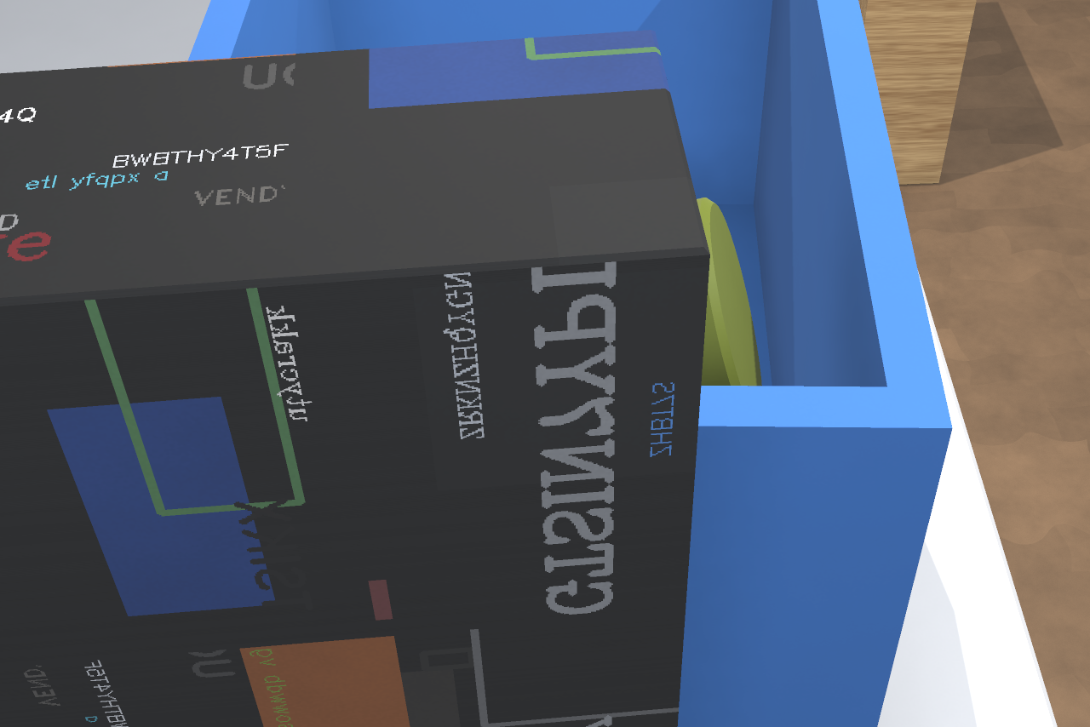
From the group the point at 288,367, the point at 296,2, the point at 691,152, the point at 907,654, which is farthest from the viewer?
the point at 691,152

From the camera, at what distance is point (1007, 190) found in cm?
188.2

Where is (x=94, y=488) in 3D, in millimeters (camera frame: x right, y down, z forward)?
(-68, 19, 217)

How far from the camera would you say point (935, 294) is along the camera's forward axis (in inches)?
68.66

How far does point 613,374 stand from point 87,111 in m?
0.090

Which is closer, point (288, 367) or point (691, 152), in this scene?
point (288, 367)

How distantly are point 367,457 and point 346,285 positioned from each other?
0.034 m

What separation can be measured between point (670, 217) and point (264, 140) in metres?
0.062

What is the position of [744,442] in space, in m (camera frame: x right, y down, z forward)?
(0.044, 0.017, 0.321)

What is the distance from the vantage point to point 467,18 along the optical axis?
0.577 m

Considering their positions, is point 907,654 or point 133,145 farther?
point 907,654

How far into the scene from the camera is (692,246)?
0.638ft

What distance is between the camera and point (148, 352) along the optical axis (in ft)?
0.652

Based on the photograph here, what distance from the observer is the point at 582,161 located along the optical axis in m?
0.208

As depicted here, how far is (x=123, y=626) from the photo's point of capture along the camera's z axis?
0.242 metres

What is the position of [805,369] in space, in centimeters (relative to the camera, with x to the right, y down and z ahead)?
(8.3, 0.2, 46.3)

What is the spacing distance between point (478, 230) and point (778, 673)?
0.735 feet

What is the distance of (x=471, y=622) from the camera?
0.817 ft

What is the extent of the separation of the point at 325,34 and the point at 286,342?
39.4 cm

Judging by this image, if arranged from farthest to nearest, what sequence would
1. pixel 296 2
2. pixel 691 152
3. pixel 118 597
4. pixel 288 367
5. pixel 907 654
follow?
pixel 691 152 → pixel 296 2 → pixel 907 654 → pixel 118 597 → pixel 288 367

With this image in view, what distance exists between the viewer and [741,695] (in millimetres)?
393

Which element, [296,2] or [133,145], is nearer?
[133,145]

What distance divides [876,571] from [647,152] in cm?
17.7
